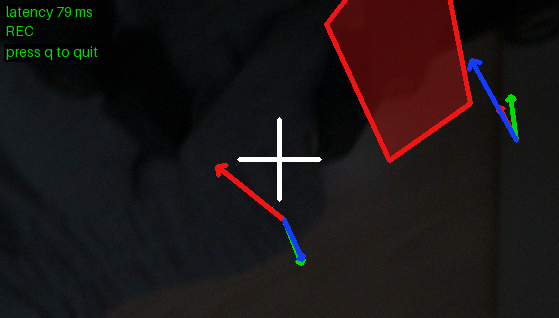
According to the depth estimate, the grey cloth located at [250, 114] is 8.6 centimetres from the camera.
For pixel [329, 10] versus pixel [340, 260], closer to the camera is pixel [329, 10].
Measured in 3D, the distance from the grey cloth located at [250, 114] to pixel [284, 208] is 3.5 centimetres.
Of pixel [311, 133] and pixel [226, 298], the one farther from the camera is pixel [226, 298].
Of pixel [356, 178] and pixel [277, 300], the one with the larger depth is pixel [277, 300].
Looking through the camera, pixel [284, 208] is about 10.3 centimetres away.
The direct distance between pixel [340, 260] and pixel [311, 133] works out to 6.5 centimetres.
